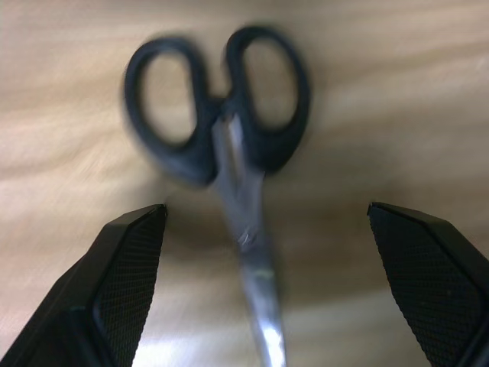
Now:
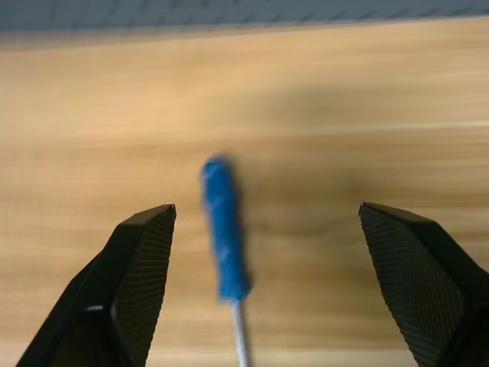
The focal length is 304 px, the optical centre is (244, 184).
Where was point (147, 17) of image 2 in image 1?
out of view
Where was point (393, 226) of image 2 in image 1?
on the gripper
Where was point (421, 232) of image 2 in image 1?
on the gripper
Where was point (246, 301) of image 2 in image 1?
out of view
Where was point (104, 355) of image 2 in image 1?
on the gripper
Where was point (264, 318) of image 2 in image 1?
out of view
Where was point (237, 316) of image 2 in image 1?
out of view
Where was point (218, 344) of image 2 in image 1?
out of view
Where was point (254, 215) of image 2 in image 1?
out of view
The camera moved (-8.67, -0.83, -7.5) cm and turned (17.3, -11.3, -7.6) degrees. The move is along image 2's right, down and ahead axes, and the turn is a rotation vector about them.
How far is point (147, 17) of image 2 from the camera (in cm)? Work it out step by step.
In image 1: out of view, so can't triangulate
Estimated depth ≈ 25.8 cm
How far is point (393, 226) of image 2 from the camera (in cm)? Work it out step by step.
In image 1: it moves with the camera, so can't triangulate
Estimated depth ≈ 8.1 cm
